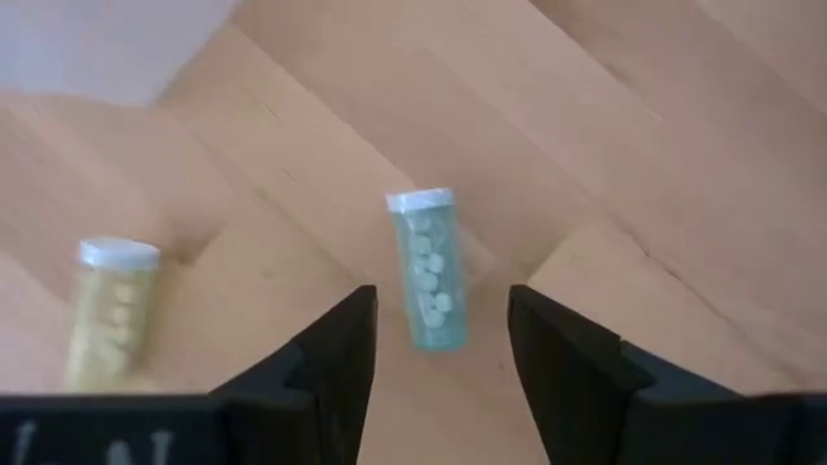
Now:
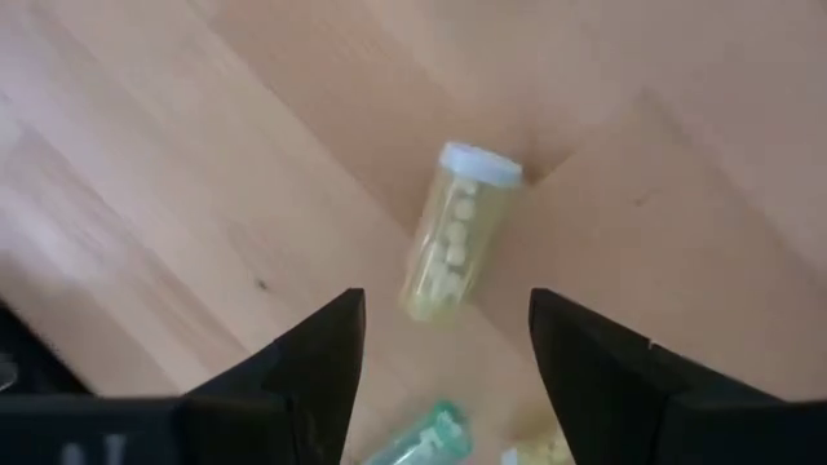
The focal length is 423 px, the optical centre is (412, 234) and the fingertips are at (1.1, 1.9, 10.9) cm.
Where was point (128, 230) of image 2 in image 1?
out of view
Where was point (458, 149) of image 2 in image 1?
[91, 245]
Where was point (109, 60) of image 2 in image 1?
out of view
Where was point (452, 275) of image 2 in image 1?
[120, 352]
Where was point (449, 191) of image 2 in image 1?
[90, 281]
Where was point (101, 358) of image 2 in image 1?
out of view
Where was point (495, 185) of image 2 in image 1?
[146, 269]
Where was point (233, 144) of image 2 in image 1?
out of view
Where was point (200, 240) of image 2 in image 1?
out of view
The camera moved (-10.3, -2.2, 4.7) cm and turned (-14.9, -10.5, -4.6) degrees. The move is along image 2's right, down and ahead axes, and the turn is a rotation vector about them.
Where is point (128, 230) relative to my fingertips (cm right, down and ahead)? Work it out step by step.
In image 1: out of view, so can't triangulate
Depth by eye ≈ 18.8 cm
Right of the camera ≈ -12.8 cm
Down from the camera ≈ -0.2 cm
From the fingertips = (right, down, depth) − fingertips = (-12.8, -0.2, 18.8) − (1.1, 1.9, 10.9) = (-13.9, -2.1, 7.9) cm
If I closed now, would that point be between the fingertips? no
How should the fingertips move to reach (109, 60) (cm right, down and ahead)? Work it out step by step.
In image 1: out of view, so can't triangulate
Depth by eye ≈ 17.0 cm
Right of the camera ≈ -12.4 cm
Down from the camera ≈ -7.1 cm
From the fingertips = (right, down, depth) − fingertips = (-12.4, -7.1, 17.0) − (1.1, 1.9, 10.9) = (-13.5, -9.0, 6.1) cm
If I closed now, would that point be between the fingertips? no
